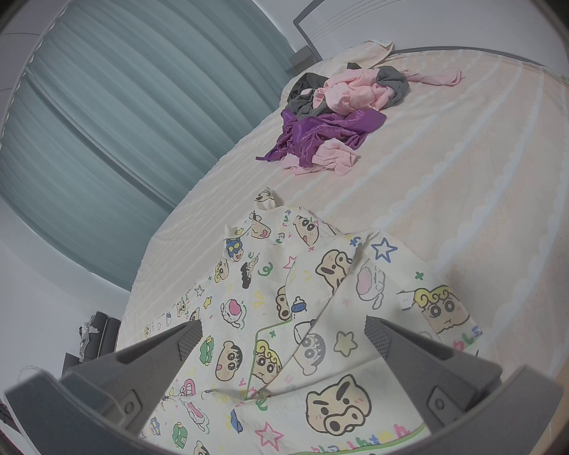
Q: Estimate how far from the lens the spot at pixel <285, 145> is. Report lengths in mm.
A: It's 412mm away.
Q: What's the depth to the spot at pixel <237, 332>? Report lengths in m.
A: I'd estimate 0.212m.
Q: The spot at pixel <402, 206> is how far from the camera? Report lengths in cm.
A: About 18.2cm.
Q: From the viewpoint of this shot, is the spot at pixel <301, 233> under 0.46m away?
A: yes
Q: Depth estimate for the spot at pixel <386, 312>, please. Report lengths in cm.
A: Roughly 13.1cm.
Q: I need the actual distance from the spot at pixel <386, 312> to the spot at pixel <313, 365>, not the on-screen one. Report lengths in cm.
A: It comes to 8.5cm.
